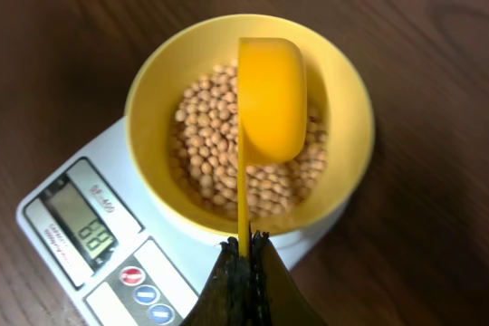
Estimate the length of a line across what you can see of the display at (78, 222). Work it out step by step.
Real span ≈ 1.8 cm
Endpoints: (70, 229), (93, 211)
Apparent span = √((93 − 70)² + (229 − 211)²) = 29 px
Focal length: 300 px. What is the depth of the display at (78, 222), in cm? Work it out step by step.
Depth = focal length × real span / apparent span = 300 × 1.8 / 29 = 18.6 cm
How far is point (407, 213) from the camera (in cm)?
21.2
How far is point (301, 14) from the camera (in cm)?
26.8
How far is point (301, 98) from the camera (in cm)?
12.9
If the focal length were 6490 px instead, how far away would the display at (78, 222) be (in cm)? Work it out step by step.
Depth = focal length × real span / apparent span = 6490 × 1.8 / 29 = 402.8 cm
